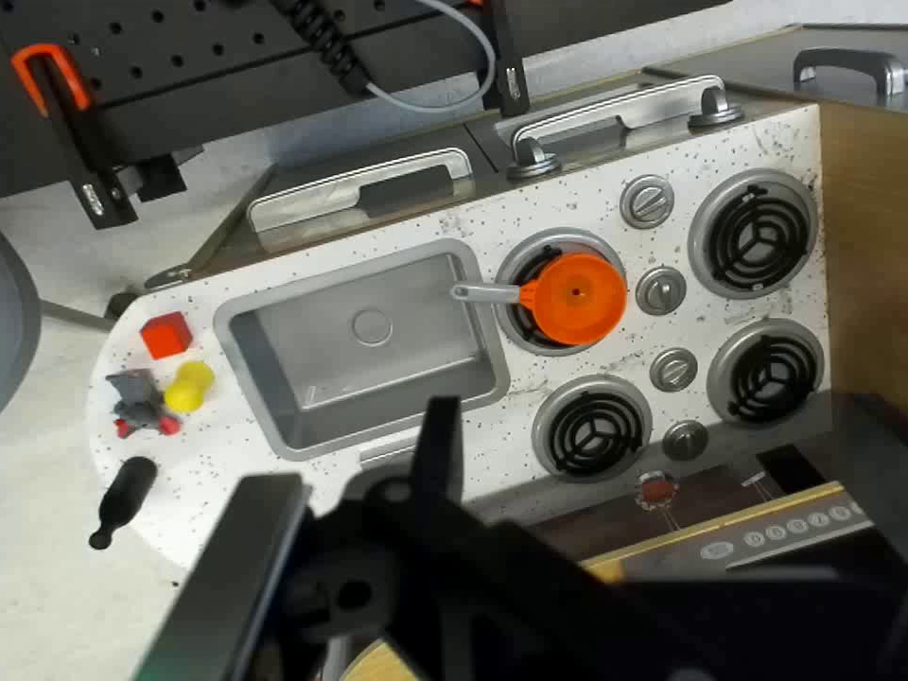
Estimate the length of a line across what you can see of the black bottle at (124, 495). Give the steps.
True size ≈ 9.7 cm
Endpoints: (94, 547), (147, 459)
Size in the image = √((147 - 94)² + (547 - 459)²) = 103 px
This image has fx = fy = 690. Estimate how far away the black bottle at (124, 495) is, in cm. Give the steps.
Distance from the camera = focal length · true size / size in the image = 690 · 9.7 / 103 = 65.0 cm
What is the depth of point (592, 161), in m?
0.642
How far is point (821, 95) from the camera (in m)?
0.643
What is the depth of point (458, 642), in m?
0.097
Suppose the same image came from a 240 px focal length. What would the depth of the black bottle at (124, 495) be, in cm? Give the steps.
Distance from the camera = focal length · true size / size in the image = 240 · 9.7 / 103 = 22.6 cm
